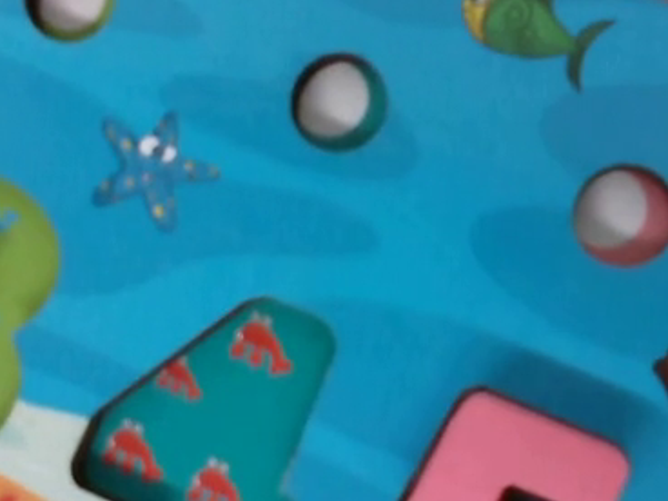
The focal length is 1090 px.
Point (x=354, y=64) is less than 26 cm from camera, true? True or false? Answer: True
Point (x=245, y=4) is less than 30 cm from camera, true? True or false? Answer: True
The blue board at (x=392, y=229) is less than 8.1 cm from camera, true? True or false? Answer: False
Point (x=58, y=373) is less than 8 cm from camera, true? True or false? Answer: False
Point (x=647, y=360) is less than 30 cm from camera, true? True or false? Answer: True
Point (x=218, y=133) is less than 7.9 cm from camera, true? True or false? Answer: False
